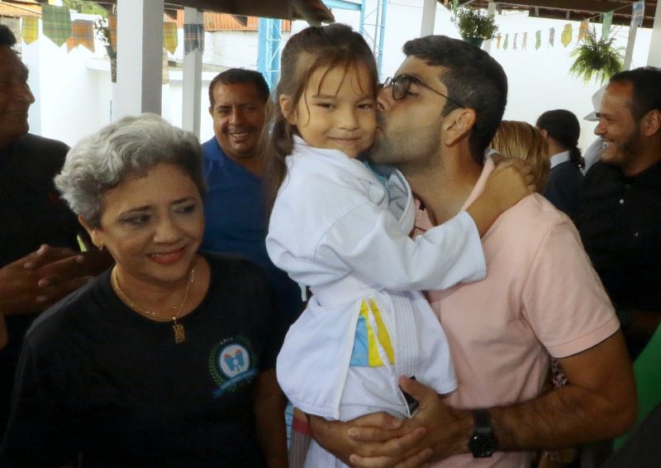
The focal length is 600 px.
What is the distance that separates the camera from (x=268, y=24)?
14.8 meters

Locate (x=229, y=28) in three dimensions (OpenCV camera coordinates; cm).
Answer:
(-305, -620, 1808)

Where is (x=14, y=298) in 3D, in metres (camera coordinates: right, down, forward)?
(-1.07, 0.22, 2.03)

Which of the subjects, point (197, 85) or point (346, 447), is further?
point (197, 85)

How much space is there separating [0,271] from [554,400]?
5.82 feet

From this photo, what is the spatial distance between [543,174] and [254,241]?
1391 millimetres

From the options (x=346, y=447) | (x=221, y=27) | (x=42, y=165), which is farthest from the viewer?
(x=221, y=27)

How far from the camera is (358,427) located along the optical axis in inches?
58.9

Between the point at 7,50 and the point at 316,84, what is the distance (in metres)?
1.41

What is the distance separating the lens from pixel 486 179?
166 cm

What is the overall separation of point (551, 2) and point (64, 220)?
6.42 m

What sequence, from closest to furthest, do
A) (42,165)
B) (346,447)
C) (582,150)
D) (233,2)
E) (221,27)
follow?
1. (346,447)
2. (42,165)
3. (233,2)
4. (582,150)
5. (221,27)

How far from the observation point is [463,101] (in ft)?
5.66

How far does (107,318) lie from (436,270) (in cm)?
90

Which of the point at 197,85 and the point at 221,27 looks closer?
the point at 197,85

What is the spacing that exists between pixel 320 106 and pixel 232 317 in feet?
2.25

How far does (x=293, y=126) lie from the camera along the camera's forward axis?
75.5 inches

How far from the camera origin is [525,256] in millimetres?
1459

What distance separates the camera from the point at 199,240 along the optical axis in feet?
5.78

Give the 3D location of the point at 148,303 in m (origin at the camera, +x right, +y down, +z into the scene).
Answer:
(-0.52, 0.20, 1.72)

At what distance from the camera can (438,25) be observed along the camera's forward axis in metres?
18.3

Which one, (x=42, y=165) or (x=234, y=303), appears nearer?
(x=234, y=303)

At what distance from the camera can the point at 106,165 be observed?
1612 millimetres
